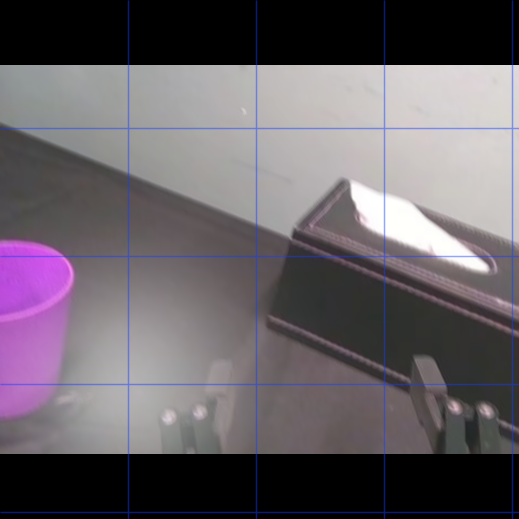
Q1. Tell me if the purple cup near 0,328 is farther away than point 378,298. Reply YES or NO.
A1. NO

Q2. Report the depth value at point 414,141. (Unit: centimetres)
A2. 61.7 cm

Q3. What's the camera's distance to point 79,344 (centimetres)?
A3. 30.8 cm

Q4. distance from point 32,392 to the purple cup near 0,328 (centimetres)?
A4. 5.9 cm

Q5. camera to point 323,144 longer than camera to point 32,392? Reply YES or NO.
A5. YES

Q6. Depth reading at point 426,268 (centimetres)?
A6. 29.4 cm

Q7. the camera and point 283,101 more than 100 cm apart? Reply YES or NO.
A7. NO

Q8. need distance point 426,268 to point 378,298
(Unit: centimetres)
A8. 3.9 cm

